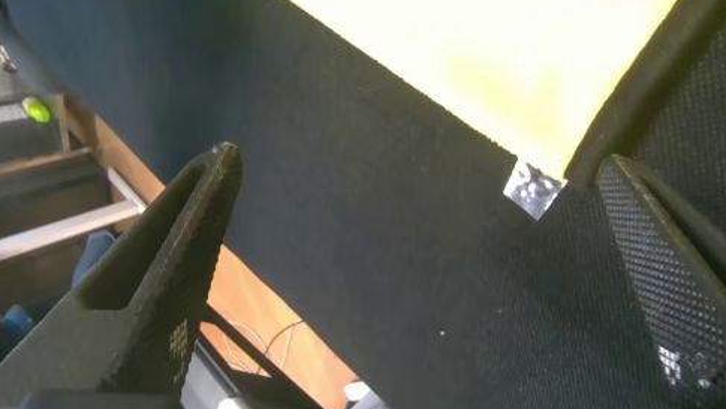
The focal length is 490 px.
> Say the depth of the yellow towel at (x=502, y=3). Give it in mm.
163 millimeters
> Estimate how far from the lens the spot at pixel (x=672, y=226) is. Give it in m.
0.093 meters
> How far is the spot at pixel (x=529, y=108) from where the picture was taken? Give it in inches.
6.7 inches
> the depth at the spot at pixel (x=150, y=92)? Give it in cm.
36.3 centimeters
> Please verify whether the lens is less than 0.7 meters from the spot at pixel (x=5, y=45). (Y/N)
N
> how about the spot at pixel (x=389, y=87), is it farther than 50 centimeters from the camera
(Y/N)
N
